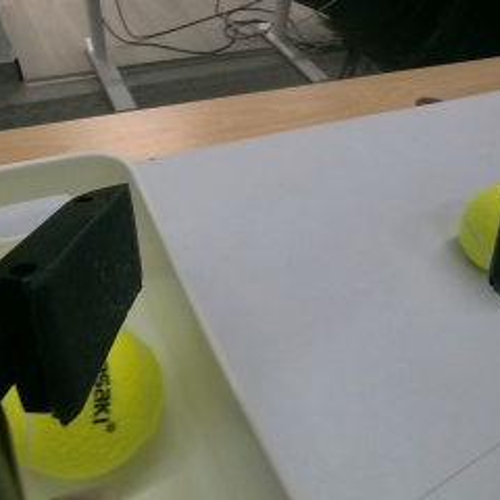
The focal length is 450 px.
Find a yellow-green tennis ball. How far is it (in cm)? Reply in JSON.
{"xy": [482, 215], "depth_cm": 31.2}
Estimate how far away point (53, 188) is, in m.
0.23
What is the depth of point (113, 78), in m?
1.62
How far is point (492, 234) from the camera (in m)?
0.30
